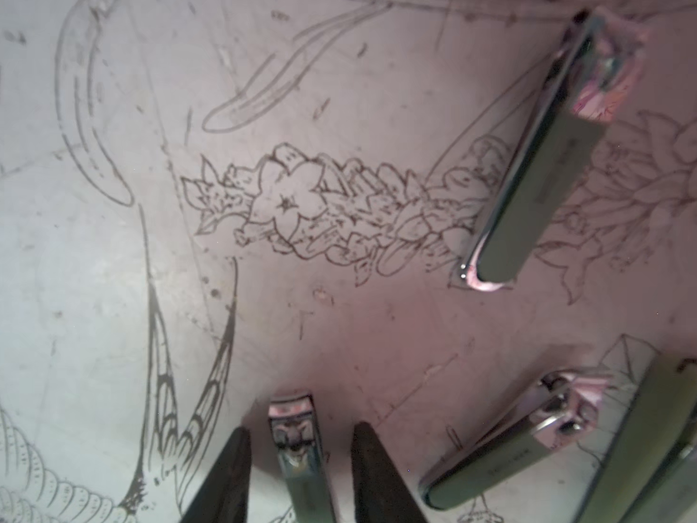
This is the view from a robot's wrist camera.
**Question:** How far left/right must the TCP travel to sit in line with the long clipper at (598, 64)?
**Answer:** Around 0.056 m right.

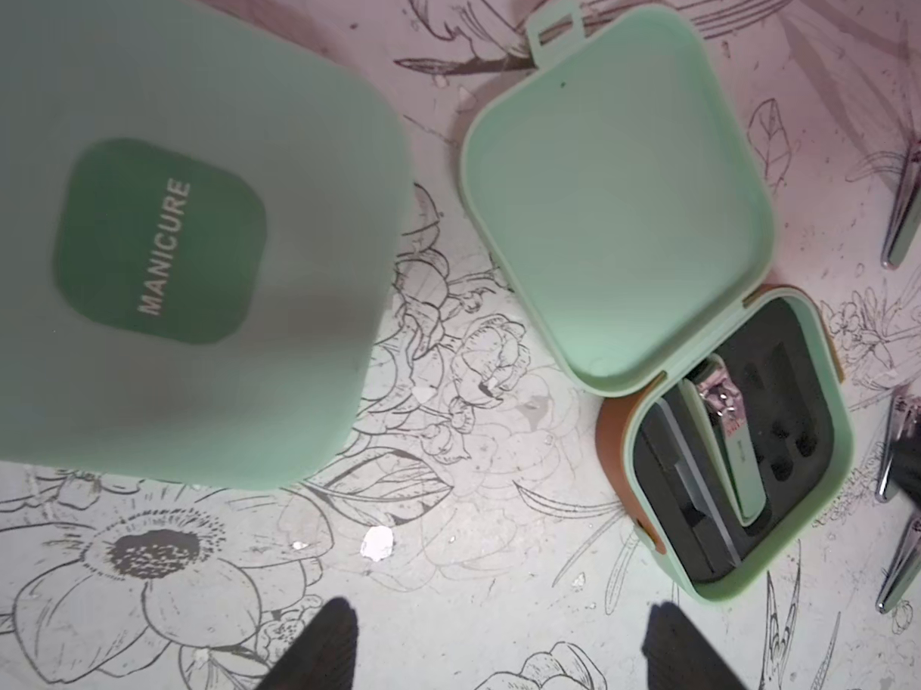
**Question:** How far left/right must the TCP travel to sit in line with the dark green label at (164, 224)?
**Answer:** Around 0.080 m left.

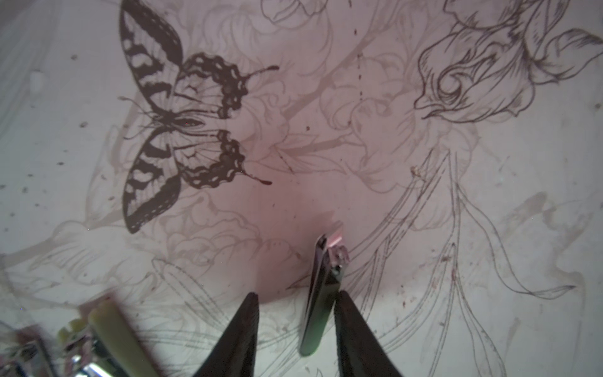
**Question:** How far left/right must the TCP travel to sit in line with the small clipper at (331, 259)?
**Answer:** Around 0.015 m right.

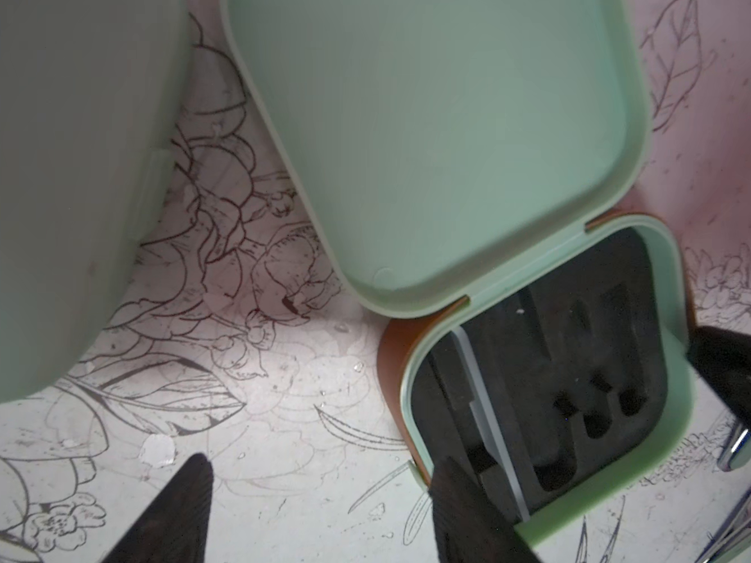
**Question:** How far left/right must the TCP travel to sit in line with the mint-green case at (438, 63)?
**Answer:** Around 0.033 m right.

